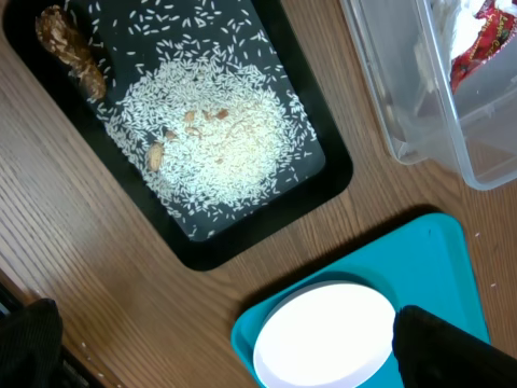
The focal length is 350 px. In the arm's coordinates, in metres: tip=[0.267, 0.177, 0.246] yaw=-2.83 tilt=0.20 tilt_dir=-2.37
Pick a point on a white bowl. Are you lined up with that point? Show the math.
White bowl: pixel (322, 348)
Spot straight below the gripper: (181, 136)
Error right in the image ≈ 0.171 m
Error up in the image ≈ -0.285 m
Image right, in the arm's axes = (cos(yaw), sin(yaw)) = (cos(-2.83), sin(-2.83)) = (-0.952, -0.307)
Image up, in the arm's axes = (-sin(yaw), cos(yaw)) = (0.307, -0.952)
Move = error right · image right + error up · image up = 0.171 · (-0.952, -0.307) + (-0.285) · (0.307, -0.952) = (-0.250, 0.219) m
New position = tip + move = (0.267, 0.177) + (-0.250, 0.219) = (0.017, 0.396) m
Distance to move = √((-0.250)² + 0.219²) = 0.332 m
Lined up (within 0.02 m)? 0.332 ≥ 0.02, so no
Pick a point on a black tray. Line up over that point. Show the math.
Black tray: pixel (203, 254)
Spot straight below the gripper: (181, 136)
Error right in the image ≈ 0.017 m
Error up in the image ≈ -0.123 m
Image right, in the arm's axes = (cos(yaw), sin(yaw)) = (cos(-2.83), sin(-2.83)) = (-0.952, -0.307)
Image up, in the arm's axes = (-sin(yaw), cos(yaw)) = (0.307, -0.952)
Move = error right · image right + error up · image up = 0.017 · (-0.952, -0.307) + (-0.123) · (0.307, -0.952) = (-0.054, 0.112) m
New position = tip + move = (0.267, 0.177) + (-0.054, 0.112) = (0.213, 0.289) m
Distance to move = √((-0.054)² + 0.112²) = 0.124 m
Lined up already (within 0.02 m)? 0.124 ≥ 0.02, so no
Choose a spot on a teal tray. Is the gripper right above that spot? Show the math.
Teal tray: pixel (414, 265)
Spot straight below the gripper: (181, 136)
Error right in the image ≈ 0.280 m
Error up in the image ≈ -0.171 m
Image right, in the arm's axes = (cos(yaw), sin(yaw)) = (cos(-2.83), sin(-2.83)) = (-0.952, -0.307)
Image up, in the arm's axes = (-sin(yaw), cos(yaw)) = (0.307, -0.952)
Move = error right · image right + error up · image up = 0.280 · (-0.952, -0.307) + (-0.171) · (0.307, -0.952) = (-0.319, 0.077) m
New position = tip + move = (0.267, 0.177) + (-0.319, 0.077) = (-0.052, 0.254) m
Distance to move = √((-0.319)² + 0.077²) = 0.328 m
Lined up (within 0.02 m)? 0.328 ≥ 0.02, so no
